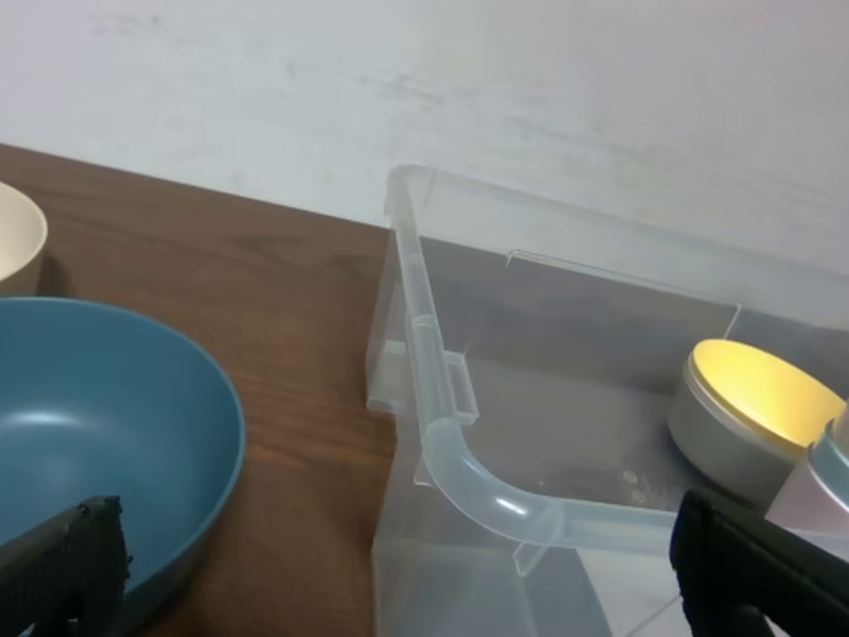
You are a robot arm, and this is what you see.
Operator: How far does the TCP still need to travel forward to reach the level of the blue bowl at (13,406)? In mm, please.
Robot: 166 mm.
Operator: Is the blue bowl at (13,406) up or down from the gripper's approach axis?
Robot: Down.
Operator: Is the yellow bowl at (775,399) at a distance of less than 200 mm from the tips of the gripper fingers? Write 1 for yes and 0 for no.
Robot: 0
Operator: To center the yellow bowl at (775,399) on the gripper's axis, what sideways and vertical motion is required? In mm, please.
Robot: Right 256 mm / down 140 mm.
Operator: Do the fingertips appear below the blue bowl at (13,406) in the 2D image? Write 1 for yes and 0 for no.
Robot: 1.
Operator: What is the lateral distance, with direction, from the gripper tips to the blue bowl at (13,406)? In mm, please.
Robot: Left 187 mm.
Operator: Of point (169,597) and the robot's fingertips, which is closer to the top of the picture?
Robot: The robot's fingertips.
